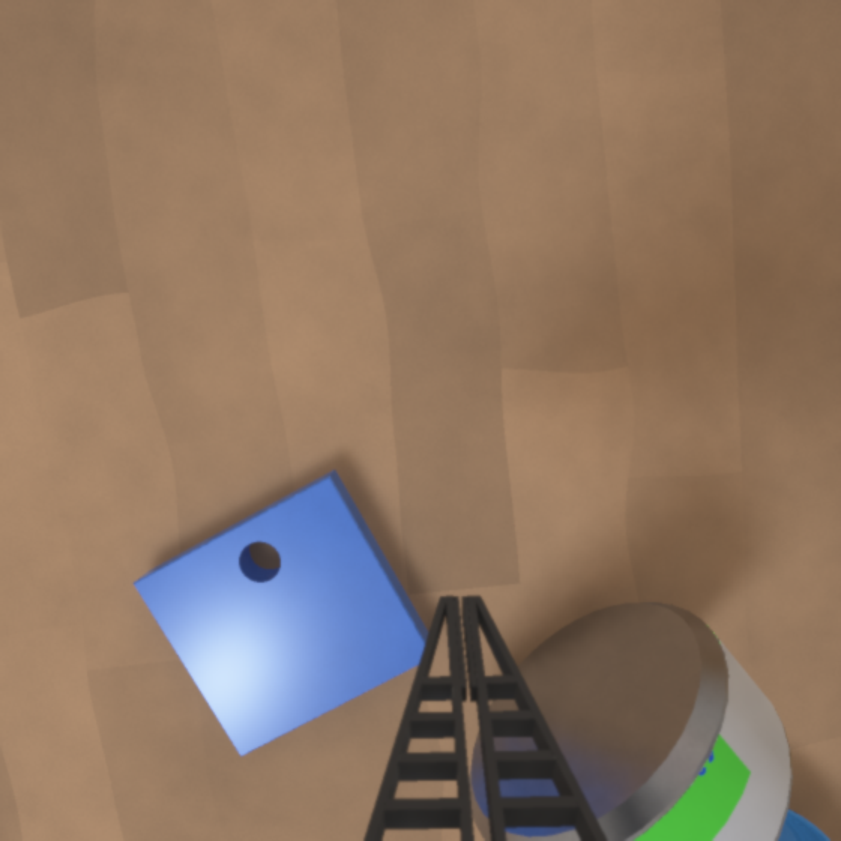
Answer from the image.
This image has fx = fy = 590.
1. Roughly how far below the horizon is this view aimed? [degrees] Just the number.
84
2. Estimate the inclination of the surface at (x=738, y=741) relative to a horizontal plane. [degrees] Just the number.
44
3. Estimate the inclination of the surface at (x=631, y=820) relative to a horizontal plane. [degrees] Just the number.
45
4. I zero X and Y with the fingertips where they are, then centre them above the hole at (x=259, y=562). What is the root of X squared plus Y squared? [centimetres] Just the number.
6
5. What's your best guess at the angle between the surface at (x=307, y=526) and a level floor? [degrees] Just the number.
0
